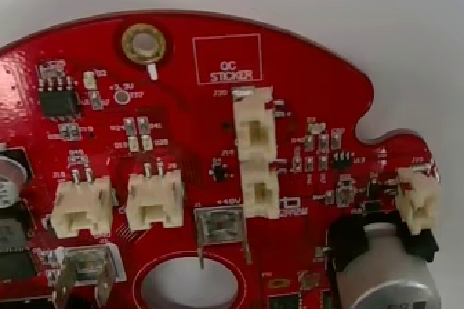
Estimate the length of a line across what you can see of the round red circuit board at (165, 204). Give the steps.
True size ≈ 6.1 cm
Endpoints: (21, 204), (392, 204)
Size in the image = 392 - 21 = 371 px
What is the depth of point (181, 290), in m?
0.10
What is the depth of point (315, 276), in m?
0.10
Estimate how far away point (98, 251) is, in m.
0.09
